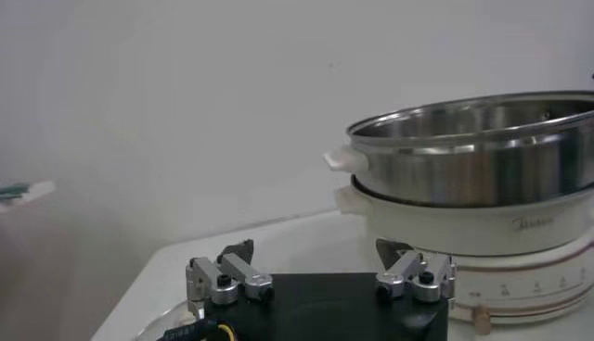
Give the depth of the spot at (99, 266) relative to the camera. 27.8 inches
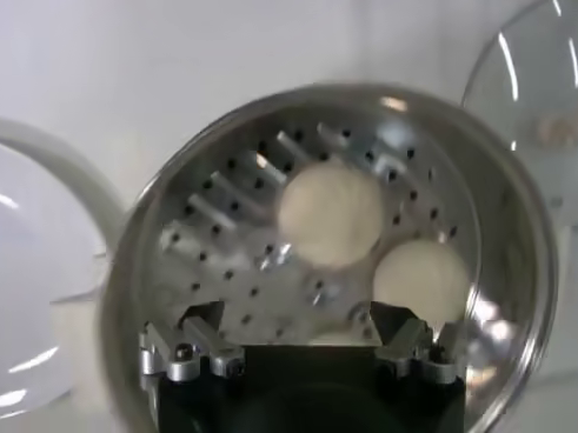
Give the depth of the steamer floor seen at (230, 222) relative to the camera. 11.5 inches
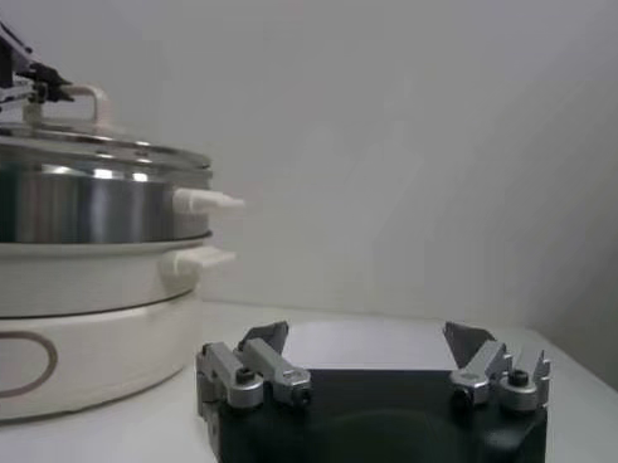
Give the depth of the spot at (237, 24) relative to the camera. 28.4 inches
